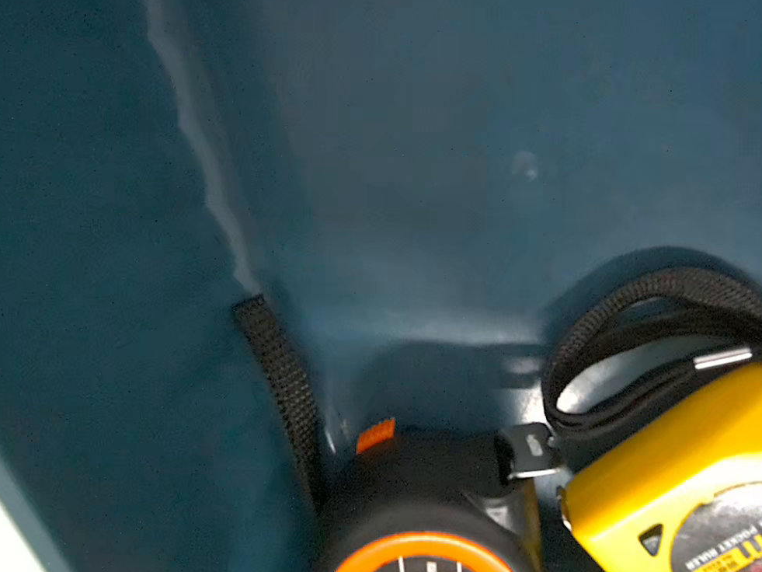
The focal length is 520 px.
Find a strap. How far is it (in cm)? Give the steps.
Position in the image: (720, 308)
Edges: (668, 269), (692, 392)
Apparent span = sqrt((692 - 668)**2 + (392 - 269)**2) = 125 px
True span ~ 2.7 cm
Distance = focal length * true span / apparent span = 520 * 2.7 / 125 = 11.2 cm
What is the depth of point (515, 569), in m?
0.112
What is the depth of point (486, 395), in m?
0.134
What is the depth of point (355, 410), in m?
0.138
